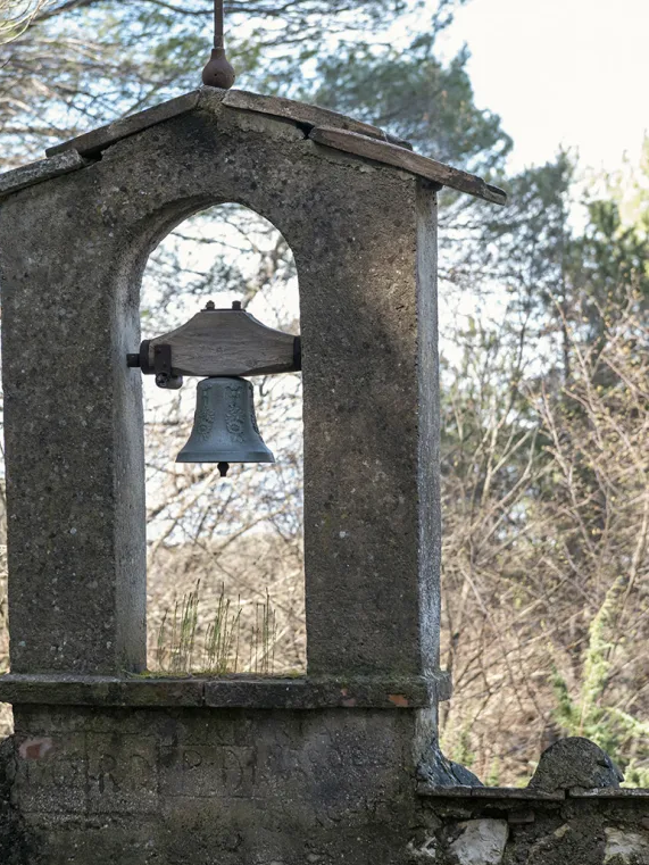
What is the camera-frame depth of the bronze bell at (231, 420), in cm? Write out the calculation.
Edge pixels: (176, 457), (274, 457)
True span parallel to the image plane ~ 28.8 cm
Span in pixels = 274 - 176 = 98 px
Focal length ~ 2570 px
Distance from the camera = focal length * true span / span in pixels = 2570 * 28.8 / 98 = 755.3 cm
